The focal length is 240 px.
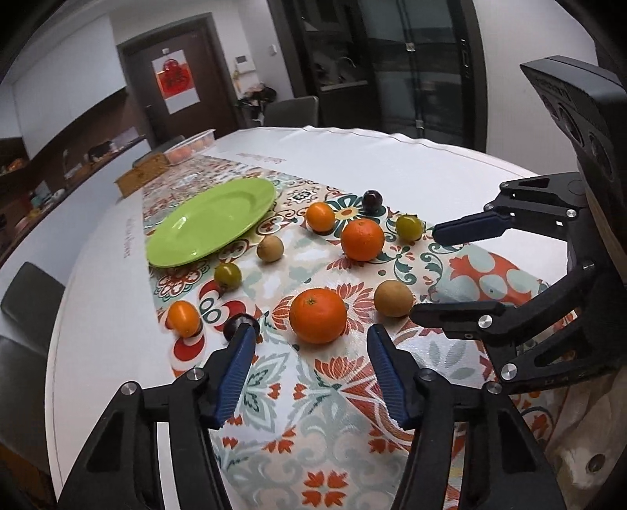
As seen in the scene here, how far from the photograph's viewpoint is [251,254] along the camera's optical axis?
268 millimetres

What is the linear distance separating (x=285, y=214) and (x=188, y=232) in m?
0.161

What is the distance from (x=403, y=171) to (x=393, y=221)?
0.151 metres

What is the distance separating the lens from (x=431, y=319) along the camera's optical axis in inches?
4.58

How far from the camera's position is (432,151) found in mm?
400

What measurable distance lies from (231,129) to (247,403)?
107.09 inches

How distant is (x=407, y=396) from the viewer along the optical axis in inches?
2.69

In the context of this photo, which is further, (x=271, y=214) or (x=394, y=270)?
(x=271, y=214)

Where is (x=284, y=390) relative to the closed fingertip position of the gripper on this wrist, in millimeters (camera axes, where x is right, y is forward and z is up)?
(-18, 20, -51)

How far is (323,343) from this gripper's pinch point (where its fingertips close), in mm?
47

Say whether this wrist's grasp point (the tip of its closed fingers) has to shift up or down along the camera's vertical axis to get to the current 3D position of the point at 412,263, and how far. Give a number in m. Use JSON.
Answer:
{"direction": "up", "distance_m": 0.037}

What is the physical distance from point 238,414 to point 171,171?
0.999 meters

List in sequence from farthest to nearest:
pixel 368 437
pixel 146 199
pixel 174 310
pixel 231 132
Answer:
1. pixel 231 132
2. pixel 146 199
3. pixel 174 310
4. pixel 368 437

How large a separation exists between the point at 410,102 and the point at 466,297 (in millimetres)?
1486

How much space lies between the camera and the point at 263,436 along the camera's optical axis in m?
0.127

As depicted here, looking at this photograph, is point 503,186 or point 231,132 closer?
point 503,186

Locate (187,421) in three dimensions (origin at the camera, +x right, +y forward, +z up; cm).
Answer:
(-3.6, 5.3, -4.5)

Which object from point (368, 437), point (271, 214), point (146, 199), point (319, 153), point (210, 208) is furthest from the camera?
point (146, 199)

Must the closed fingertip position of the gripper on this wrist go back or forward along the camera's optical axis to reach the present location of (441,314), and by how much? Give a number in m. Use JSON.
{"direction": "back", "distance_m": 0.021}

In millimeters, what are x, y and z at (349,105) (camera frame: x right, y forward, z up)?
(396, 2052, 1656)

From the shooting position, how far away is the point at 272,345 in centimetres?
17.9

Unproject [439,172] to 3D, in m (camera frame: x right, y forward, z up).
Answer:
(0.208, 0.330, 0.154)

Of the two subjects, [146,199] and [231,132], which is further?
[231,132]

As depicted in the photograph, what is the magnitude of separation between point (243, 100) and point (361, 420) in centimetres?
251.1

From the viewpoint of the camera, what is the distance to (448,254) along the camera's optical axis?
20.3 cm

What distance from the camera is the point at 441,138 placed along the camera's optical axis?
1124 millimetres

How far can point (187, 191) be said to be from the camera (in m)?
0.522
